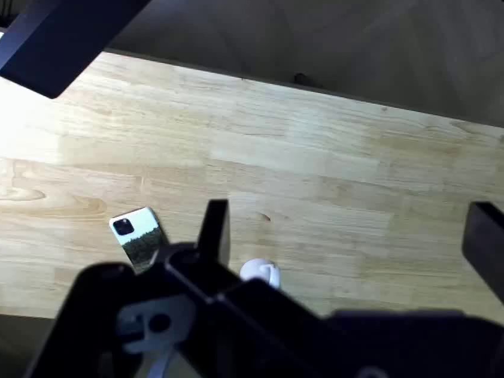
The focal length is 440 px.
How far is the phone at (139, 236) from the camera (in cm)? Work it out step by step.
Real size ≈ 7.5 cm
Edges: (122, 246), (159, 226)
Apparent size = √((159 - 122)² + (246 - 226)²) = 42 px
Distance from the camera = focal length × real size / apparent size = 440 × 7.5 / 42 = 78.6 cm
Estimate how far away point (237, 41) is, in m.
1.34
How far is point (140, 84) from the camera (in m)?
0.65
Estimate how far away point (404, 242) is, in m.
0.82
